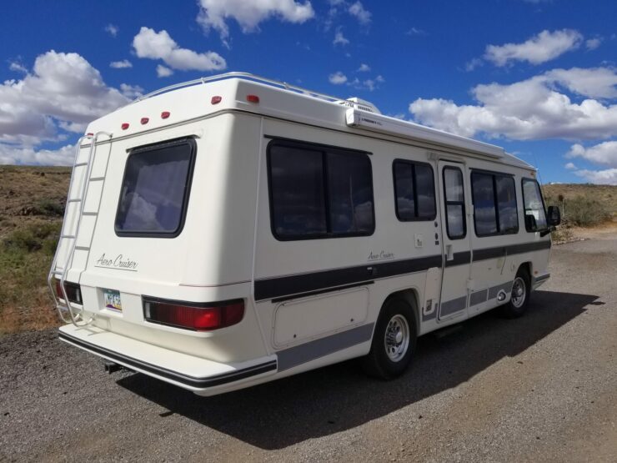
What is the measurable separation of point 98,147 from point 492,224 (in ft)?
16.0

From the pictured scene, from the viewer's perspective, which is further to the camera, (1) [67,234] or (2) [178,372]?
(1) [67,234]

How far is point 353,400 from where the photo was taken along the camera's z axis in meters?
4.49

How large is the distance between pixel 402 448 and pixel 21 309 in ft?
19.7

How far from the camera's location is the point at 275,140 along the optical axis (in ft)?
12.4

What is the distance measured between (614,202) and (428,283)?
2007 inches

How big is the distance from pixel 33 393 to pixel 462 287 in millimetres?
4628

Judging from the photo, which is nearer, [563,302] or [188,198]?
[188,198]

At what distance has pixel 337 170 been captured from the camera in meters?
4.32

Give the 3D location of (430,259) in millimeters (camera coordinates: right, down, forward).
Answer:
(1296, 301, 5316)

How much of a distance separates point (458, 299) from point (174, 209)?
144 inches

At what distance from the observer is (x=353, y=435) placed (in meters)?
3.84

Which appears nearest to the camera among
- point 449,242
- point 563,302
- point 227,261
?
point 227,261

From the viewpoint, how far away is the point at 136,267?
3.85m

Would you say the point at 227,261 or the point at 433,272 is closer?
the point at 227,261

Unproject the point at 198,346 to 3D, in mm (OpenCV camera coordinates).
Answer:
(-770, 802, 3494)

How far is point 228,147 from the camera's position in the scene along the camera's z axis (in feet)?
11.3

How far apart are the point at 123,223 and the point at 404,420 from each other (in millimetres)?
2836

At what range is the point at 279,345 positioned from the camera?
3736mm

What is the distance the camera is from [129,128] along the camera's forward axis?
430 centimetres

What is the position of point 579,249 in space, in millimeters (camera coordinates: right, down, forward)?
(8673, 561, 16062)

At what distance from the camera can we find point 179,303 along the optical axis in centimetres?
343

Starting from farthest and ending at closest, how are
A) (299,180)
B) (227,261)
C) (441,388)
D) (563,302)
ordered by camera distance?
1. (563,302)
2. (441,388)
3. (299,180)
4. (227,261)
